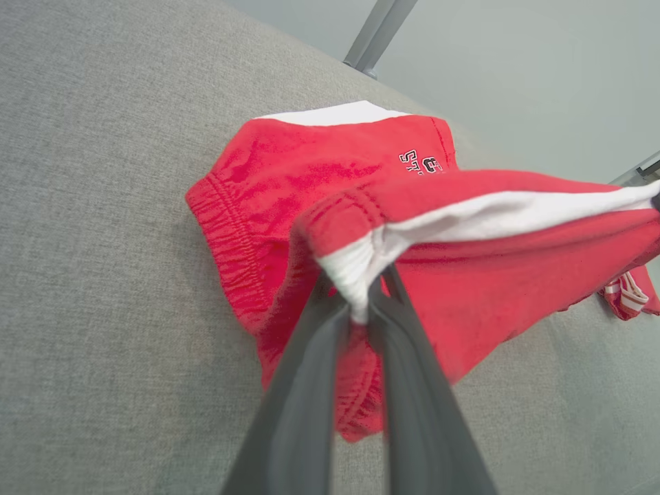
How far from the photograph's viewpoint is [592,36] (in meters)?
0.668

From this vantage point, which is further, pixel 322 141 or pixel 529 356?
pixel 529 356

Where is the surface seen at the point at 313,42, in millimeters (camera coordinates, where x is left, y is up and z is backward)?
(34, 416, -660)

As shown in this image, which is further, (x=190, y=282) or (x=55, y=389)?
(x=190, y=282)

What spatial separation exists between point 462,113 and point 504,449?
31.59 inches

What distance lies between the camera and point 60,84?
19.0 cm

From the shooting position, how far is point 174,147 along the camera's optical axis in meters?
0.205

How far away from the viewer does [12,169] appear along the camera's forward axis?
0.158 meters

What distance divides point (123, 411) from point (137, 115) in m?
0.164

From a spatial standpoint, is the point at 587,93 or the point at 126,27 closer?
the point at 126,27

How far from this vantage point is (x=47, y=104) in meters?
0.181

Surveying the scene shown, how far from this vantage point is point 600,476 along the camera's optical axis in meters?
0.267

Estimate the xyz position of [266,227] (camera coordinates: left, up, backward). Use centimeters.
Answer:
(3.4, 1.1, -18.2)

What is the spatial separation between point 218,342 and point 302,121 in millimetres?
173

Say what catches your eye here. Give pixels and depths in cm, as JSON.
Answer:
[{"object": "waistband", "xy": [355, 271], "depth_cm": 8.2}]

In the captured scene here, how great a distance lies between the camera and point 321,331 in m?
0.072

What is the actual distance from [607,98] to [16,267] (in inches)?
45.78

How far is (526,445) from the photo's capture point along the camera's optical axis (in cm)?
23.7
